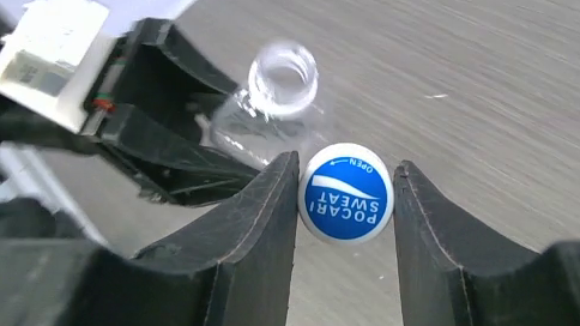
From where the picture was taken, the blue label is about 0.134 meters away.
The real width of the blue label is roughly 0.024 meters.
